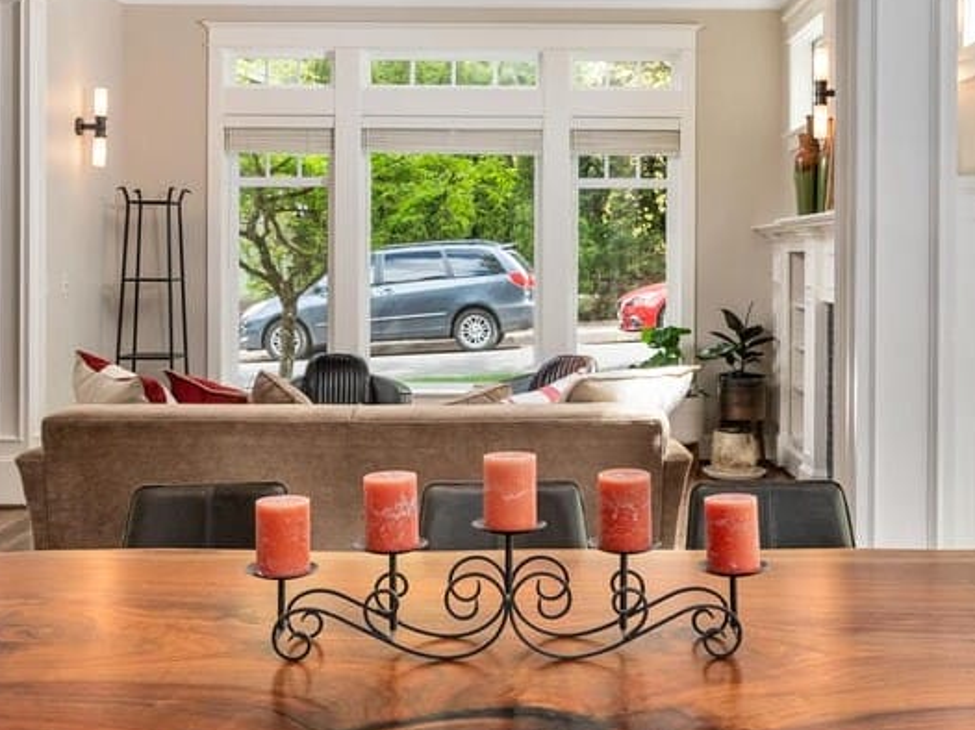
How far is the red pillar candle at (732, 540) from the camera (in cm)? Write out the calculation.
Opposite edges: (732, 492), (732, 577)
Real span ≈ 10.2 cm
Span in pixels = 577 - 492 = 85 px
Focal length ≈ 1360 px
Distance = focal length × real span / span in pixels = 1360 × 10.2 / 85 = 163.2 cm
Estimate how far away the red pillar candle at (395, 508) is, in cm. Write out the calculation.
Opposite edges: (392, 470), (392, 555)
Real span ≈ 10.5 cm
Span in pixels = 555 - 470 = 85 px
Distance = focal length × real span / span in pixels = 1360 × 10.5 / 85 = 168.0 cm
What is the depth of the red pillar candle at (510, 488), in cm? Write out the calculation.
Opposite edges: (510, 451), (510, 535)
Real span ≈ 10.3 cm
Span in pixels = 535 - 451 = 84 px
Distance = focal length × real span / span in pixels = 1360 × 10.3 / 84 = 166.8 cm
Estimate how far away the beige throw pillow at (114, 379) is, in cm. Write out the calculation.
Opposite edges: (72, 382), (142, 383)
Real span ≈ 23.7 cm
Span in pixels = √((142 - 72)² + (383 - 382)²) = 70 px
Distance = focal length × real span / span in pixels = 1360 × 23.7 / 70 = 460.5 cm
